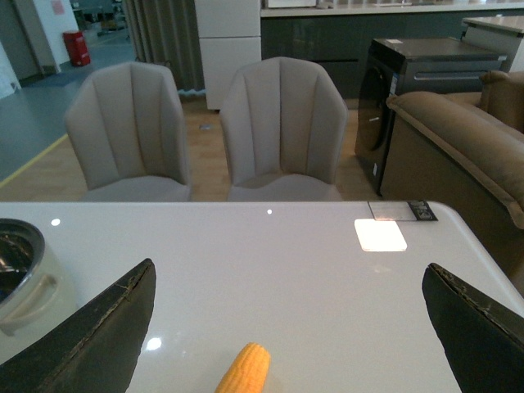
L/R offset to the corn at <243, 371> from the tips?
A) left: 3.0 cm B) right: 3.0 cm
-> A
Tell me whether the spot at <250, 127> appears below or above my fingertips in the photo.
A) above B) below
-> A
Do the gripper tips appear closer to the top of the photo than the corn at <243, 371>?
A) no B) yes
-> B
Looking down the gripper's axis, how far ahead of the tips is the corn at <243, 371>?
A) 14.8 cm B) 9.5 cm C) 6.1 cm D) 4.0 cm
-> A
